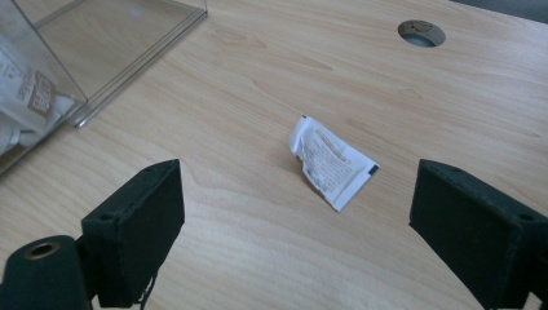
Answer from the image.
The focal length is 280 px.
Question: What's the camera's distance to the sachet in cm? Reply in plain English.
Answer: About 19.3 centimetres.

Question: how long the sachet in real life
Report lengths in cm. Reply in plain English.
Answer: About 5.9 centimetres.

Question: Can I get the width of the sachet in cm? Reply in plain English.
Answer: Looks like 3.6 centimetres.

